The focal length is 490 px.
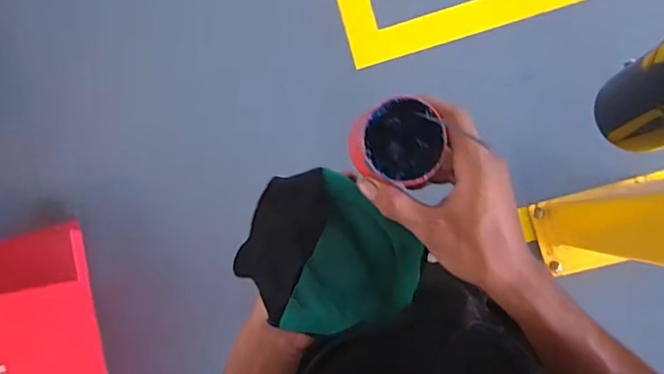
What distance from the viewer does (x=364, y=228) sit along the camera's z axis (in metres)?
0.426

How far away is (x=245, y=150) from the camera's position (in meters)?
2.013

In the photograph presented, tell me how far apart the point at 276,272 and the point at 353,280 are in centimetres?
6.9

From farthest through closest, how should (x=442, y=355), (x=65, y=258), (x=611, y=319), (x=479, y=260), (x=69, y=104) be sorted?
(x=69, y=104)
(x=65, y=258)
(x=611, y=319)
(x=442, y=355)
(x=479, y=260)

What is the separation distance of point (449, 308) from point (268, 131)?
1.576m

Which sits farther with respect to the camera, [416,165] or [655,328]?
[655,328]

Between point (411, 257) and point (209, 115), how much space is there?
1.772m

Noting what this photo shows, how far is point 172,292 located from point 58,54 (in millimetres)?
1005

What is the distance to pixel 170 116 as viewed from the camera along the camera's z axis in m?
1.979

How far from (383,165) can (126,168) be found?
1.699 metres

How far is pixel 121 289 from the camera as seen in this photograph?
1758mm

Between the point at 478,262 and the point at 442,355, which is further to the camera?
the point at 442,355

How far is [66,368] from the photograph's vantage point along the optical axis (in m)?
1.523

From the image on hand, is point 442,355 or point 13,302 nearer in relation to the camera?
point 442,355

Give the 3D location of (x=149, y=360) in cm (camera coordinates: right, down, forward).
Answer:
(-64.2, 61.1, 172.8)

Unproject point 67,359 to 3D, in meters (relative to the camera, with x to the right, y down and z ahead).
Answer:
(-0.827, 0.541, 1.539)

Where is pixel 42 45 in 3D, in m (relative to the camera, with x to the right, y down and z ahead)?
(-1.100, -0.540, 1.869)

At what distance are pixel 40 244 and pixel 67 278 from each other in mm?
156

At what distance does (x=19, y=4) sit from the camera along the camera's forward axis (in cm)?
185.8

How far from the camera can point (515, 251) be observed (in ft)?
1.230

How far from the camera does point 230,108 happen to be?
2076mm

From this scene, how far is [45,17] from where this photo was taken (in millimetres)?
1848

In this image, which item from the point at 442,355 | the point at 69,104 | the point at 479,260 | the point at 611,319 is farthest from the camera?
the point at 69,104
